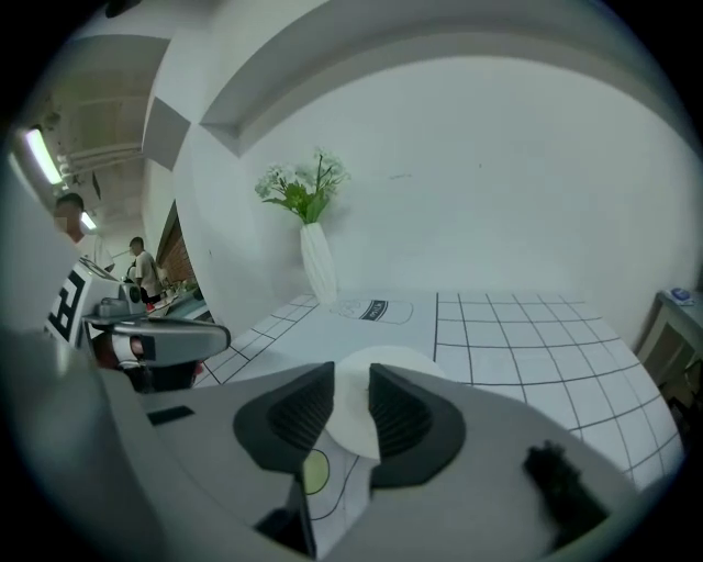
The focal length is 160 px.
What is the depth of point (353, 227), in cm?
43.2
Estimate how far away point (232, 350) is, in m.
0.293
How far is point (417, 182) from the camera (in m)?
0.322
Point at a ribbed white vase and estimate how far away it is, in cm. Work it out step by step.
Location: (320, 263)
Endpoints: (304, 268), (333, 261)
Size in the image = sqrt((333 - 304)^2 + (268 - 261)^2) = 30 px
Actual size ≈ 7.4 cm
Distance = focal length * actual size / size in the image = 160 * 7.4 / 30 = 39.5 cm
